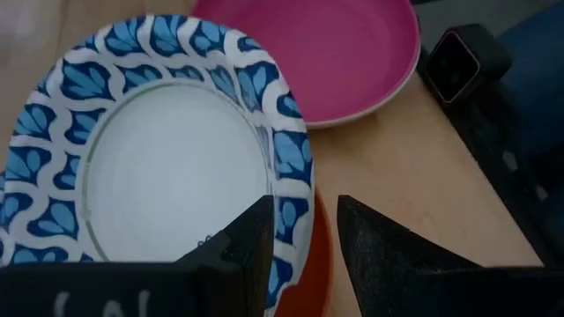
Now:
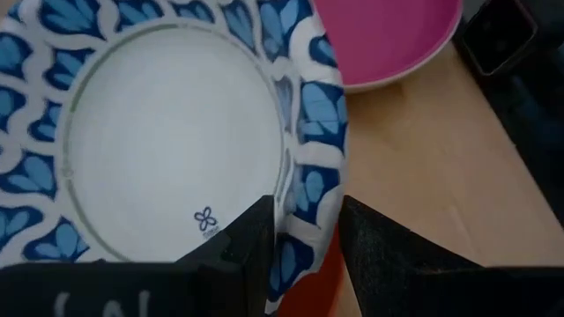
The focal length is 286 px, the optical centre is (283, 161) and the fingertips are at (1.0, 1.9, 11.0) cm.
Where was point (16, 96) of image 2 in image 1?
[42, 154]
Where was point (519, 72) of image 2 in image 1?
[474, 99]
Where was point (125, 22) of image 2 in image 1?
[130, 85]
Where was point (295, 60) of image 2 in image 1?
[267, 114]
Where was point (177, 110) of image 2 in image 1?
[178, 153]
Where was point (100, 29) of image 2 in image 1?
[111, 92]
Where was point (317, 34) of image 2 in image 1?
[283, 93]
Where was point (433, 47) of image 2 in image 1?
[397, 84]
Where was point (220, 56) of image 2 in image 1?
[213, 107]
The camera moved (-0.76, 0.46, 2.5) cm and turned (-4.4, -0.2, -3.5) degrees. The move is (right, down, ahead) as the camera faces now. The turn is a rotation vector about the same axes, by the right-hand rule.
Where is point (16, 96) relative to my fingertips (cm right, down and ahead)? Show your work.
Same point in image 1: (42, 154)
Lens distortion: small
Without the rotation = (42, 154) rotated by (4.4, 0.2, 3.5) degrees = (44, 117)
Parallax in x = 44 - 16 = 28 px
Pixels from centre = 44 - 283 = -239 px
Depth = (focal length · move right - pixels from centre · move ahead) / parallax = (286 · (-0.76) - (-239) · 2.5) / 28 = (-217.36 - (-597.5)) / 28 = 380.14 / 28 = 13.6 cm
Right of the camera ≈ -12.9 cm
Down from the camera ≈ -3.1 cm
From the fingertips = (right, down, depth) - fingertips = (-12.9, -3.1, 13.6) - (1.0, 1.9, 11.0) = (-13.9, -5.0, 2.6) cm
Between the fingers? no
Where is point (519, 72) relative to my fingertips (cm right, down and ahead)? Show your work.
Same point in image 1: (474, 99)
Lens distortion: small
Without the rotation = (474, 99) rotated by (4.4, 0.2, 3.5) degrees = (483, 88)
Parallax in x = 483 - 519 = -36 px
Pixels from centre = 483 - 283 = 200 px
Depth = (focal length · move right - pixels from centre · move ahead) / parallax = (286 · (-0.76) - 200 · 2.5) / (-36) = (-217.36 - 500) / (-36) = -717.36 / (-36) = 19.9 cm
Right of the camera ≈ 16.6 cm
Down from the camera ≈ -6.3 cm
From the fingertips = (right, down, depth) - fingertips = (16.6, -6.3, 19.9) - (1.0, 1.9, 11.0) = (15.6, -8.2, 8.9) cm
Between the fingers? no
